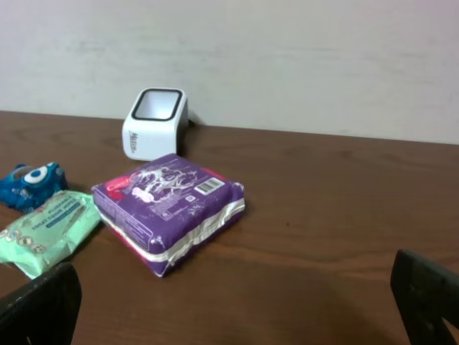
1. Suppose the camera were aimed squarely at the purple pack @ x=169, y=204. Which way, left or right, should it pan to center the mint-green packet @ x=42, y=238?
Left.
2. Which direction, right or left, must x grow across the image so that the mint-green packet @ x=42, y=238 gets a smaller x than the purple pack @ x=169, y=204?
Right.
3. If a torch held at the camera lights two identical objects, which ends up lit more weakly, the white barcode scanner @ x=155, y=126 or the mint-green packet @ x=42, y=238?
The white barcode scanner.
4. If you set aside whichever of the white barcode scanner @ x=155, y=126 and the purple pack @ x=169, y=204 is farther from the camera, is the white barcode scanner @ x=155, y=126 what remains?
No.
